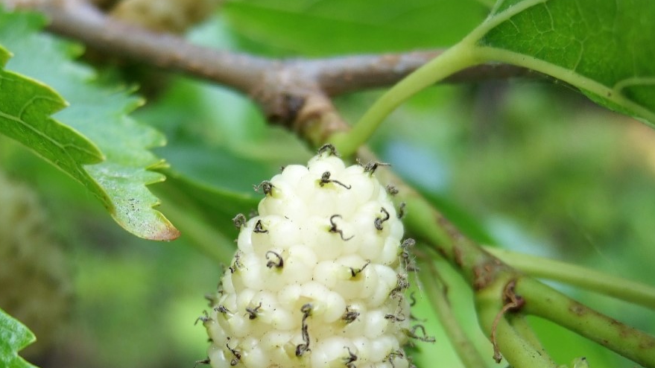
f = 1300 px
From where the picture was taken, the mulberry tree branch located at (x=242, y=71) is about 11.1 centimetres away.
The leaf petiole located at (x=404, y=93) has a depth from the camera of 9.3 centimetres.
The estimated depth of the ripe white mulberry located at (x=314, y=319) from the camera is 8.3 centimetres.
